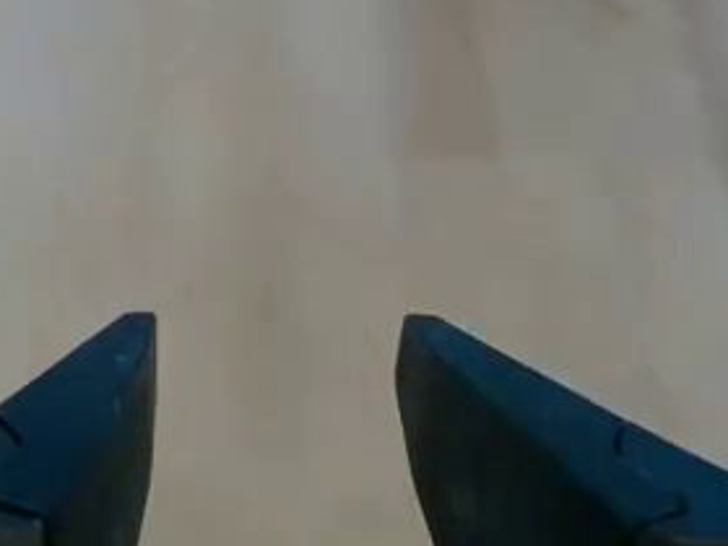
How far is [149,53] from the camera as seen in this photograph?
0.382m

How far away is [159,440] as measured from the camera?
303mm

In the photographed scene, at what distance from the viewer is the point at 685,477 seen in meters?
0.073

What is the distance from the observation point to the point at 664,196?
386 mm

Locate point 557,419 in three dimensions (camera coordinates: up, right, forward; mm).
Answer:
(-13, 17, 82)

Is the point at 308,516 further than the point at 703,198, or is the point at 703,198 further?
the point at 703,198

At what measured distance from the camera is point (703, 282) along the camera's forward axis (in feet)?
1.212

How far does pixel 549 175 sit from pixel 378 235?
0.082 meters

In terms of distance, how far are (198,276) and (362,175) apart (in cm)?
8.5

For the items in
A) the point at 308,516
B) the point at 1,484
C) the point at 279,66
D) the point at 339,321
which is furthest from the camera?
the point at 279,66

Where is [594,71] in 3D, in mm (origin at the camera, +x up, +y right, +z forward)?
(94, 104, 412)

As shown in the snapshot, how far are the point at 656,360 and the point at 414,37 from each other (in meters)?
0.178

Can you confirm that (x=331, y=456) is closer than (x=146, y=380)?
No

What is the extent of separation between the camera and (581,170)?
1.265 feet

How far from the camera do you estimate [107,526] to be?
3.02 inches

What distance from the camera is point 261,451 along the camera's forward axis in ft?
1.011

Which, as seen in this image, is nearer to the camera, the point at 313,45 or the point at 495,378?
the point at 495,378

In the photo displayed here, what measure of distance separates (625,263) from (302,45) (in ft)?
0.559

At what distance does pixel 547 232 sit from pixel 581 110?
69 millimetres

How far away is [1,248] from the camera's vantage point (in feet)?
1.070

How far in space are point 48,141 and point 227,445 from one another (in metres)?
0.157

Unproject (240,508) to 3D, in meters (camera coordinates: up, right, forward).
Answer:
(-0.082, -0.044, 0.297)

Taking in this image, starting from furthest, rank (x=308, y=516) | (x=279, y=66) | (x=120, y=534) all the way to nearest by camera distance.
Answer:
1. (x=279, y=66)
2. (x=308, y=516)
3. (x=120, y=534)
